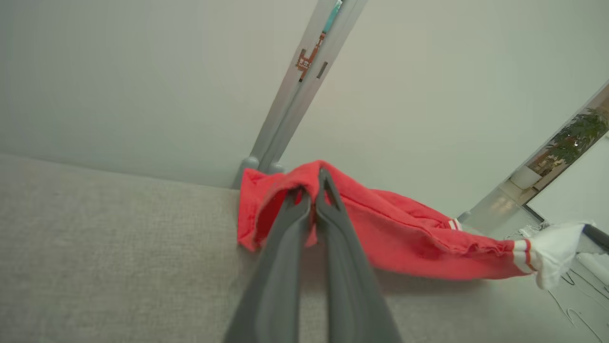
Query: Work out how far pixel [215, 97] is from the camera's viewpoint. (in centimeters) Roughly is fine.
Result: Its depth is about 45 cm.
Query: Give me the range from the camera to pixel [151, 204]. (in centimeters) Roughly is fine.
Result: 20 cm.
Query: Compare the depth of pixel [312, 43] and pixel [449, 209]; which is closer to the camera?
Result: It's pixel [312, 43].
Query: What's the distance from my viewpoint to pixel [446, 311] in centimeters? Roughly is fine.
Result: Roughly 25 cm from the viewpoint.
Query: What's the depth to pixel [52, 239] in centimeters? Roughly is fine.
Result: Roughly 14 cm.
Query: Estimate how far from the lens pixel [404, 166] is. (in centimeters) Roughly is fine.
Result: That's 73 cm.
